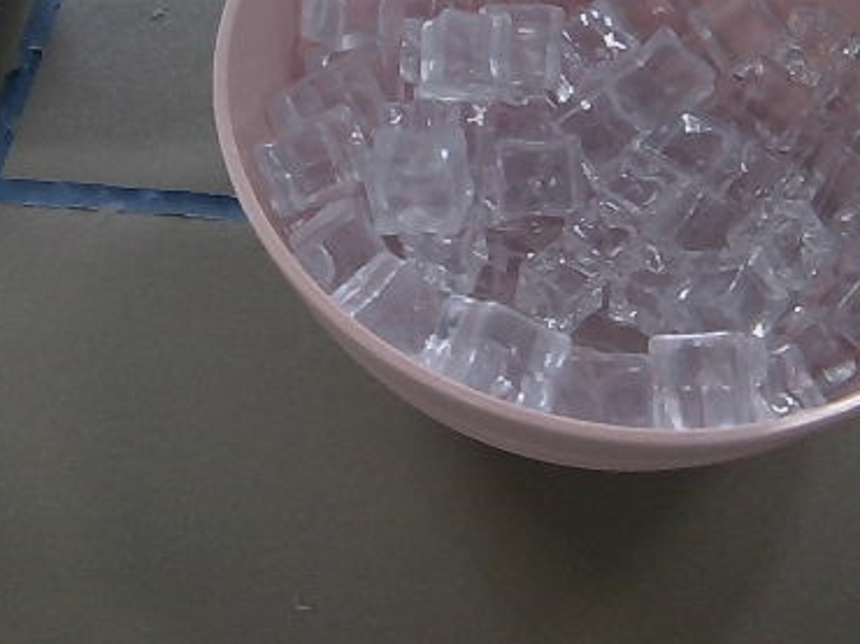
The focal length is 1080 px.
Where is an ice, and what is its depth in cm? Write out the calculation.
Location: (417, 170)
Opposite edges: (363, 180), (470, 180)
Size in pixels = 470 - 363 = 107 px
Actual size ≈ 2.9 cm
Depth = focal length * actual size / size in pixels = 1080 * 2.9 / 107 = 29.3 cm
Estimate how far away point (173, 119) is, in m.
0.37
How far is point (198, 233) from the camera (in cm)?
34.8
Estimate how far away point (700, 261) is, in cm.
28.8
